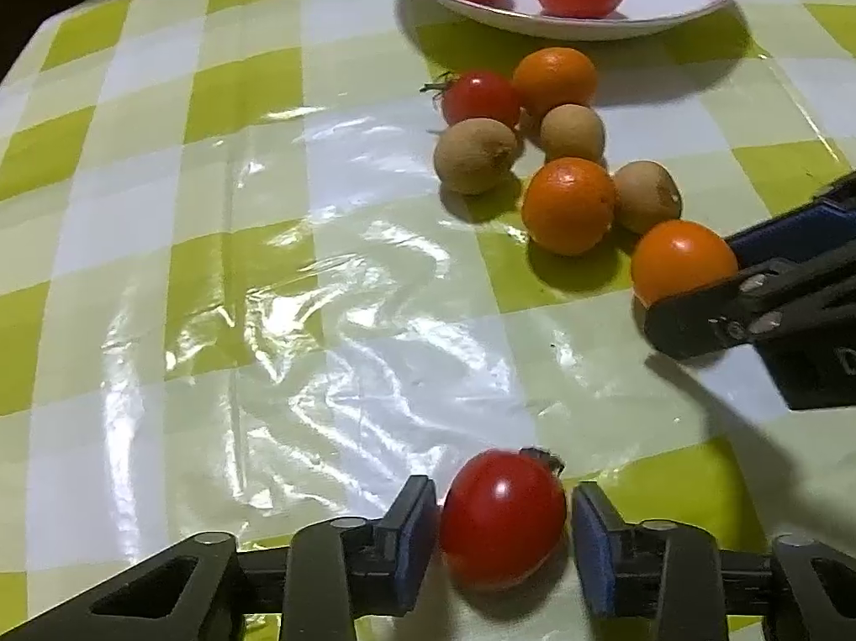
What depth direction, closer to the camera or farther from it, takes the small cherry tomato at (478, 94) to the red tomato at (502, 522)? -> closer
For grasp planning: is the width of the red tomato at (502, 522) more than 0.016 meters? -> yes
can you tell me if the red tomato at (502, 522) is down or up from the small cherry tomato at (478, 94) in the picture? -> down
